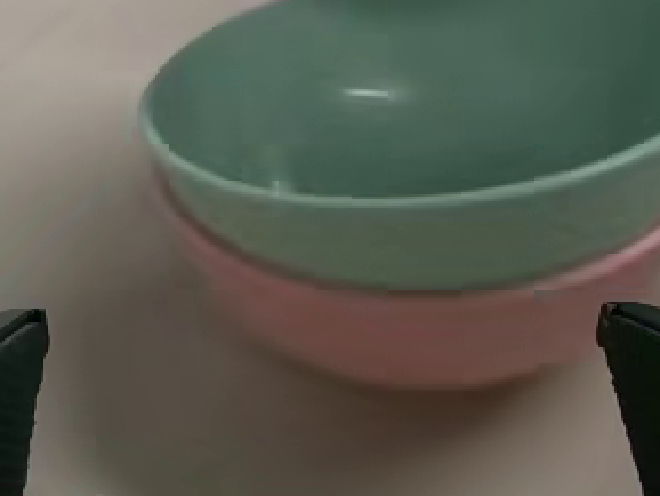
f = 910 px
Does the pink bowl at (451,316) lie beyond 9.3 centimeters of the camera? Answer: Yes
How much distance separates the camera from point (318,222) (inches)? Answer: I'd say 7.0 inches.
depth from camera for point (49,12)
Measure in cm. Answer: It's about 43.6 centimeters away.
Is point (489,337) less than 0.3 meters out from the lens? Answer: Yes
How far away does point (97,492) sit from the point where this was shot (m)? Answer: I'd say 0.215 meters.
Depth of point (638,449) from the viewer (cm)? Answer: Somewhere near 9.8 centimeters.
